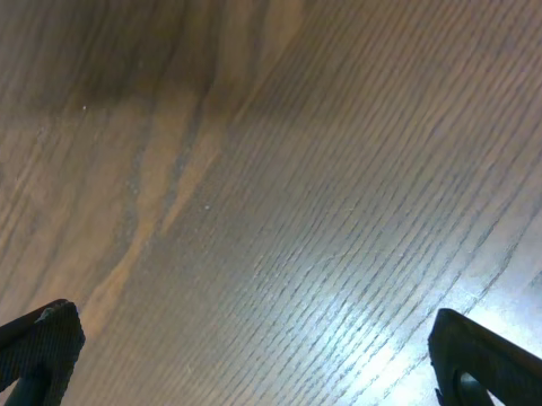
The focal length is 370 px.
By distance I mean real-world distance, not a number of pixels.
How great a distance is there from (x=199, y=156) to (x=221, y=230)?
0.04m

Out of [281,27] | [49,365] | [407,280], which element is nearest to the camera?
[49,365]

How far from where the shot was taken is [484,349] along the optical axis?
7.6 cm

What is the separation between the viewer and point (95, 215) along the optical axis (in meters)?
0.21

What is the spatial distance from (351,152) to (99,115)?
0.14m

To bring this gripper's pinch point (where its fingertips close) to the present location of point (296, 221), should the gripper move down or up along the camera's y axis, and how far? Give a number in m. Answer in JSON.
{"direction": "up", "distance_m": 0.024}

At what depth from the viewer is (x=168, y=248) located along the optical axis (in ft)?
0.69

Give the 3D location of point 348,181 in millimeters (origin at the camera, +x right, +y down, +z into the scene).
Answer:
(41, -12, 201)

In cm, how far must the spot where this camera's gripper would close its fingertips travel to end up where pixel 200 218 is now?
12.1

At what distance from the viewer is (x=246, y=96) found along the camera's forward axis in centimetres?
19.5

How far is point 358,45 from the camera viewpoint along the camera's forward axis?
0.19 metres

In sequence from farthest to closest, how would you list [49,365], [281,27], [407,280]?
[407,280] → [281,27] → [49,365]

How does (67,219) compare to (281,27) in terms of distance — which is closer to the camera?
(281,27)

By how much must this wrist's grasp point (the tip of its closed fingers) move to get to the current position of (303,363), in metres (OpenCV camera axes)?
(0.024, 0.062, 0.125)

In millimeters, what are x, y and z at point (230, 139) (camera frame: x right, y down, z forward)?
(-22, -35, 199)

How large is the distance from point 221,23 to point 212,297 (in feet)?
0.50

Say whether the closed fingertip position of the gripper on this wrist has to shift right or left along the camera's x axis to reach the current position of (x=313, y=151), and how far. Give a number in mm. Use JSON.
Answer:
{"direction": "right", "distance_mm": 28}

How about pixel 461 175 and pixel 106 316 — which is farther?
pixel 106 316

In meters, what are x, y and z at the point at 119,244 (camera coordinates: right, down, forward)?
(-0.090, 0.024, 0.212)

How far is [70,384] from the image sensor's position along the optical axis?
22.9cm

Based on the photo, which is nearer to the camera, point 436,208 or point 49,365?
point 49,365

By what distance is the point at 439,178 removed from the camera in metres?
0.20

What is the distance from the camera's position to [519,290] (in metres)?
0.21

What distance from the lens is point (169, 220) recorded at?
20.8cm

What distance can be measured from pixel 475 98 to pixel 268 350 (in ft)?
0.59

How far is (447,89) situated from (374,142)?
4.5cm

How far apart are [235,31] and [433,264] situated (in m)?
0.17
